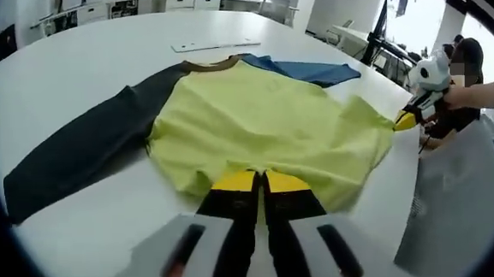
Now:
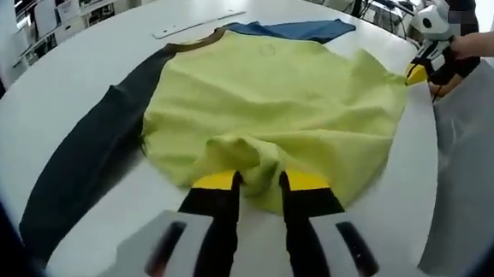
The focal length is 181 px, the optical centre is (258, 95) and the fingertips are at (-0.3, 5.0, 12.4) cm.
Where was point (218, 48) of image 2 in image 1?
[229, 76]
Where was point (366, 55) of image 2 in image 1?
[360, 101]
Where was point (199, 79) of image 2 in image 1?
[208, 102]
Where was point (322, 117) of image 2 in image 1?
[307, 155]
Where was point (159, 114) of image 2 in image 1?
[167, 124]
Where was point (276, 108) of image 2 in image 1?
[268, 140]
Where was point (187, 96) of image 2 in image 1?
[195, 114]
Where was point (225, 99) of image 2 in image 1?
[227, 124]
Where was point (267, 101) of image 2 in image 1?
[262, 133]
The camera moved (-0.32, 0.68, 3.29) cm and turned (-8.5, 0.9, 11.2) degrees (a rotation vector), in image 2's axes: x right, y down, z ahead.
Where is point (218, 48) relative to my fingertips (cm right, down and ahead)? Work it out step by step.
Same point in image 1: (229, 76)
Lens distortion: small
Without the rotation = (229, 76) rotated by (8.5, -0.9, -11.2) degrees = (219, 55)
Disparity in y = 55 - 48 = 7 px, too small to triangulate
Depth ≈ 30.9 cm
Right of the camera ≈ -7.1 cm
Down from the camera ≈ -8.5 cm
From the fingertips = (right, down, depth) - fingertips = (-7.1, -8.5, 30.9) - (-0.3, 5.0, 12.4) = (-6.8, -13.5, 18.5) cm
Would closing now pinch that exact spot? no
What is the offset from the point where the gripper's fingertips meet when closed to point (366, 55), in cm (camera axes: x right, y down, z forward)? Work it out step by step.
Same point in image 1: (360, 101)
Lens distortion: too large to triangulate
Depth ≈ 26.7 cm
Right of the camera ≈ 18.8 cm
Down from the camera ≈ -7.1 cm
From the fingertips = (right, down, depth) - fingertips = (18.8, -7.1, 26.7) - (-0.3, 5.0, 12.4) = (19.1, -12.1, 14.3) cm
Would closing now pinch that exact spot? no
